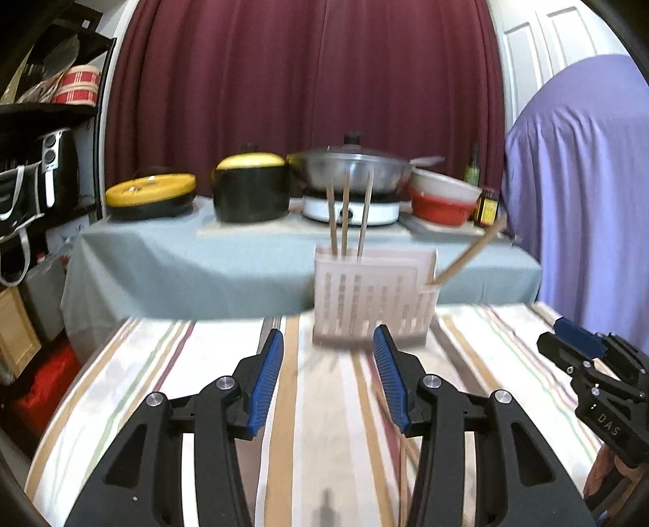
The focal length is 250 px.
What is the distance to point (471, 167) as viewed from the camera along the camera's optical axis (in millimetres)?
666

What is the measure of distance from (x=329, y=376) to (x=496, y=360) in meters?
0.278

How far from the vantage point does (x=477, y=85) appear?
66.8 cm

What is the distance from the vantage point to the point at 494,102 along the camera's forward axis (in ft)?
2.187

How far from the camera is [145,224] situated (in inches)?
19.65

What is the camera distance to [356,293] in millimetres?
329

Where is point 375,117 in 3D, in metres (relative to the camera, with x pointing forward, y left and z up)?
(0.853, -0.199, 0.585)

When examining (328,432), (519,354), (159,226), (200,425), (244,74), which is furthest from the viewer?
(244,74)

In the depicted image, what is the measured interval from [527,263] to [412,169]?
42.9 cm

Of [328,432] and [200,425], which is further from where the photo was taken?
[328,432]

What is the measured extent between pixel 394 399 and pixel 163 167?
45.52 inches

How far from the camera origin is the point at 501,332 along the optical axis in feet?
1.261

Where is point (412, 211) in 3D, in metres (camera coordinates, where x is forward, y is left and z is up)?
(0.696, -0.262, 0.156)

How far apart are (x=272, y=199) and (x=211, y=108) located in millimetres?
609

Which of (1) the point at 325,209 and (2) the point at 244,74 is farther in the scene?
(2) the point at 244,74

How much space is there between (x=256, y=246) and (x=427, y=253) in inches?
13.54

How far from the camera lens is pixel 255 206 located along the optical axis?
586 mm

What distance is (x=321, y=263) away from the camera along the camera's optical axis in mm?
318

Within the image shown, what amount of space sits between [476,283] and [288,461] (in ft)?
1.809

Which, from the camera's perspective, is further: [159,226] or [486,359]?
[159,226]

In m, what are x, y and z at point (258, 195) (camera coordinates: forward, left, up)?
(0.576, 0.161, 0.167)

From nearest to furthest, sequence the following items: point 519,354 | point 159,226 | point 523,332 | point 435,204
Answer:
1. point 519,354
2. point 523,332
3. point 159,226
4. point 435,204

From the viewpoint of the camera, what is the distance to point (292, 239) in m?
0.543
